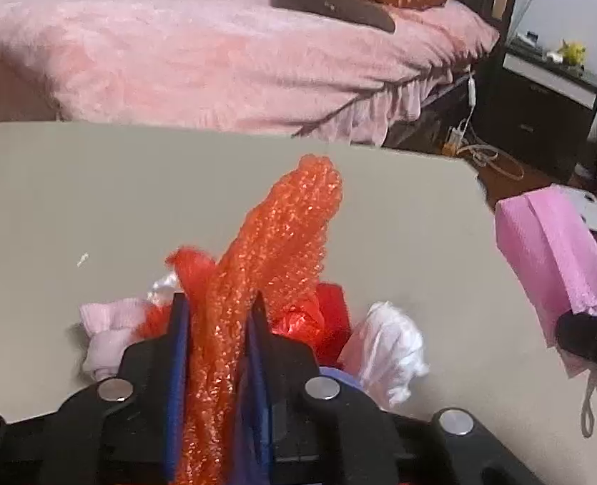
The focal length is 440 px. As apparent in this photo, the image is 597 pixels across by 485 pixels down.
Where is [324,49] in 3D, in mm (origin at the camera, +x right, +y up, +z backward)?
(61, 375, -807)

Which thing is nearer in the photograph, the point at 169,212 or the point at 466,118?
the point at 169,212

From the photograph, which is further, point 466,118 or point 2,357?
point 466,118

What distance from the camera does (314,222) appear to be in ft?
0.48

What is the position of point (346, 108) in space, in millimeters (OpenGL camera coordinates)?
(104, 272, -875)

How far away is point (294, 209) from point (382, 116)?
96.5cm

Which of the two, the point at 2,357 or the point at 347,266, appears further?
the point at 347,266

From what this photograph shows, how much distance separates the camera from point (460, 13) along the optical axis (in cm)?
164.1

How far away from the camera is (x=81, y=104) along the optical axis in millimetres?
491

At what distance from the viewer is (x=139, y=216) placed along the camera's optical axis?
0.32 m

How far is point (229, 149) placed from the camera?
419 mm

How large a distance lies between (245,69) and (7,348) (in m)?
0.57

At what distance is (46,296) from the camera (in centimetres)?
24.0

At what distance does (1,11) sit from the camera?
2.059 ft

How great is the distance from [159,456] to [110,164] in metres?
0.35

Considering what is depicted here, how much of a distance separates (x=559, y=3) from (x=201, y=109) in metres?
2.00

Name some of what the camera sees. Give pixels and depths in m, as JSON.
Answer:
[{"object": "orange bubble-wrap sheet", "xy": [274, 249], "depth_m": 0.132}]

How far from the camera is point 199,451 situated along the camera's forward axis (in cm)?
9.6
